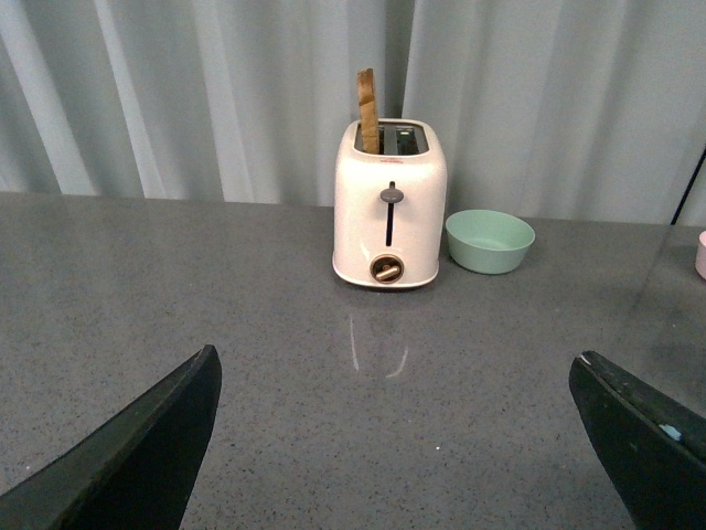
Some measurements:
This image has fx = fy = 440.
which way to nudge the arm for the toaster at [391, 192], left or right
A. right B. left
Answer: A.
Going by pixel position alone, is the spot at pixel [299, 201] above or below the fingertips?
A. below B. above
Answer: B.
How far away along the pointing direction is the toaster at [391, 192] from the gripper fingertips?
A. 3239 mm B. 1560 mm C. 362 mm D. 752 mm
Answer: C.
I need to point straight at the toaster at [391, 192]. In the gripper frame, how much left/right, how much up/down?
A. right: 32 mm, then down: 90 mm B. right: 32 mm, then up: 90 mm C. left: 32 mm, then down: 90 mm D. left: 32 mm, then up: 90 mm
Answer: A.
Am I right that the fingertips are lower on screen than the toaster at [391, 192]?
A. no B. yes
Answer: B.
